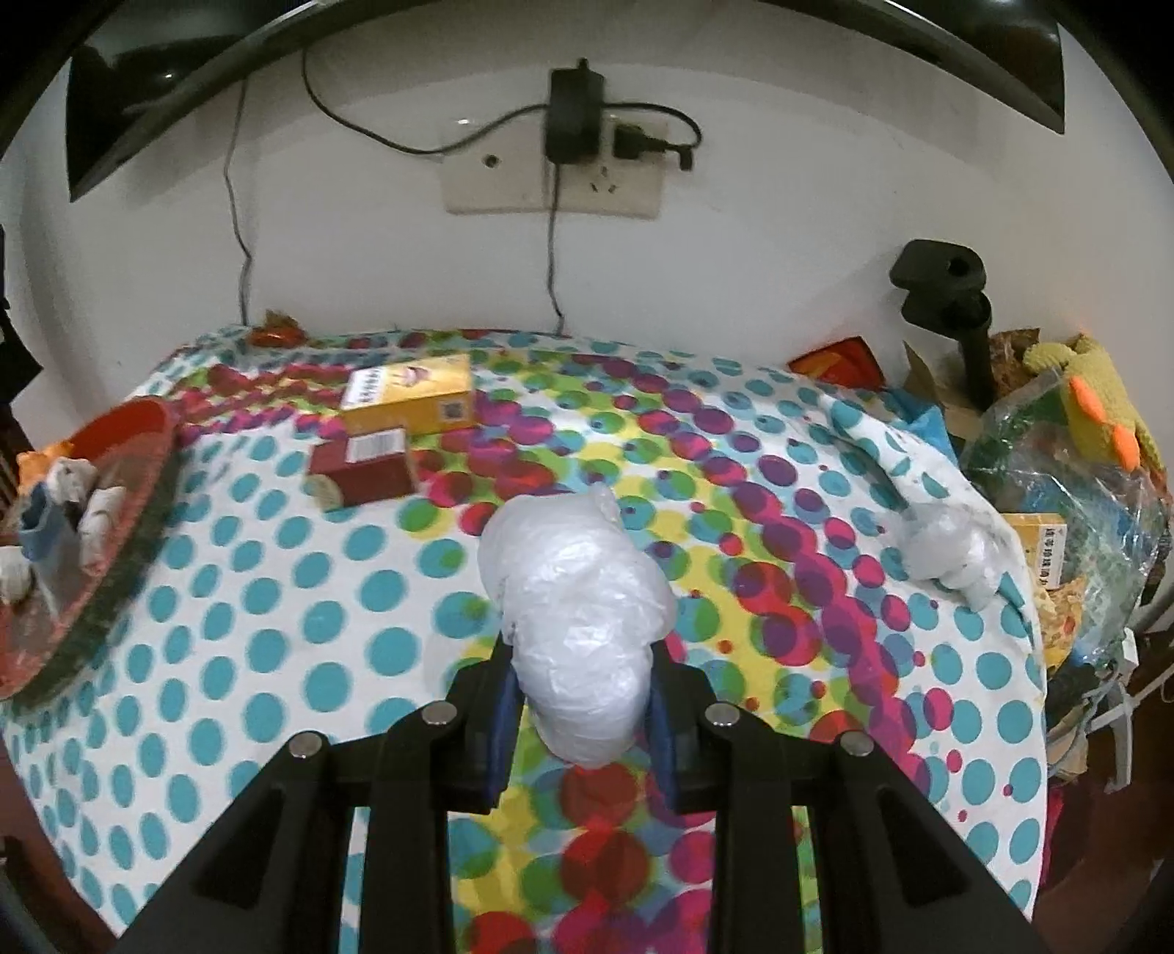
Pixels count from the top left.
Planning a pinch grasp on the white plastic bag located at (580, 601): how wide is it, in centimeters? 3.8
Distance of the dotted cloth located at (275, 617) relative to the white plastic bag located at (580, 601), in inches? 7.1
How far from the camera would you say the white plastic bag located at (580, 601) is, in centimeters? 9.5
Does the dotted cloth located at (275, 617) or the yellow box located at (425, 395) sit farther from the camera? yellow box
